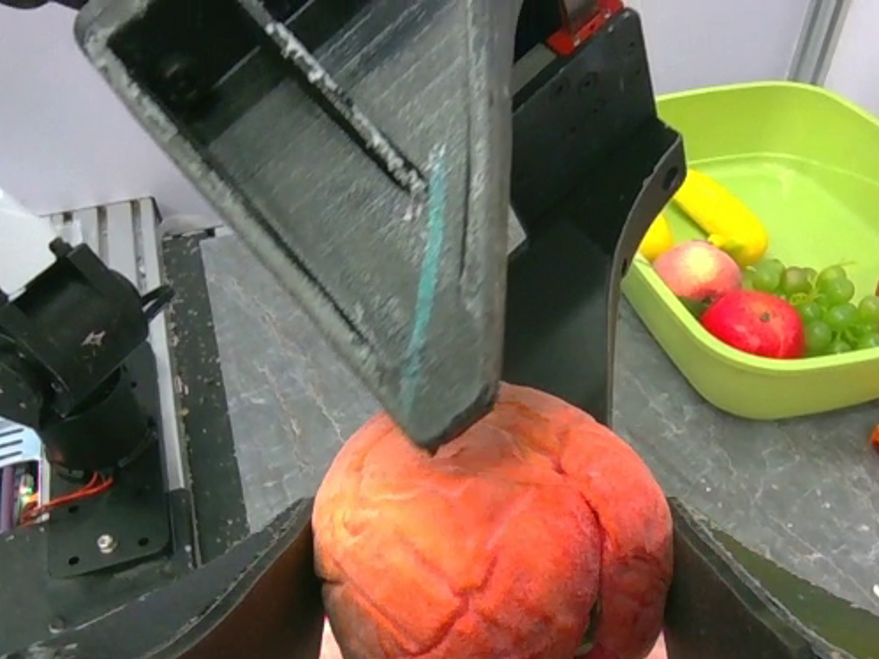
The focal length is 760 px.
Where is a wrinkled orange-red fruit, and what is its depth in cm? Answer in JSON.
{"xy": [492, 545], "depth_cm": 10.6}
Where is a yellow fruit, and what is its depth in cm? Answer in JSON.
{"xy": [705, 201], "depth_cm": 64.8}
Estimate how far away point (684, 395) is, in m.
0.561
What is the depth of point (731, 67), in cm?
83.6
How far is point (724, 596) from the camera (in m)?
0.104
